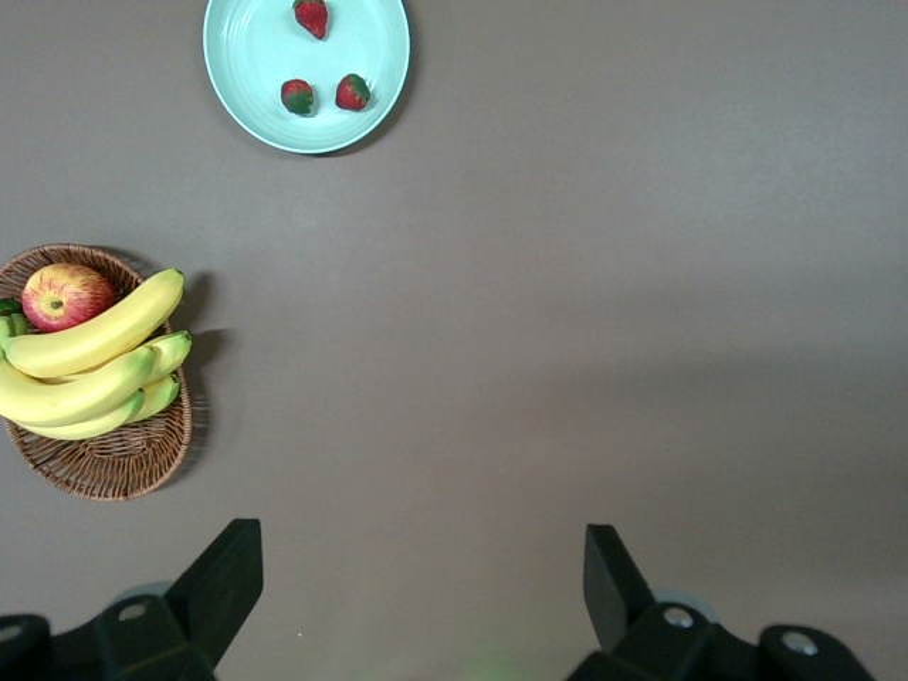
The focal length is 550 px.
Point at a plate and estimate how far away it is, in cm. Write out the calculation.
Location: (257, 48)
Edge pixels: (210, 76), (405, 76)
Size in the image = 405 − 210 = 195 px
Physical size ≈ 18.9 cm
Depth = focal length × physical size / size in the image = 550 × 18.9 / 195 = 53.3 cm
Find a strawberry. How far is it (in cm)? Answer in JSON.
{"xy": [351, 98], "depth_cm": 52.6}
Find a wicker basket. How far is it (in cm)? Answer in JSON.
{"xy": [121, 464], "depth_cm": 61.7}
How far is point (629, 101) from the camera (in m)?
0.55
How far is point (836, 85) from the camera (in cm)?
54.4
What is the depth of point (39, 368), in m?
0.51
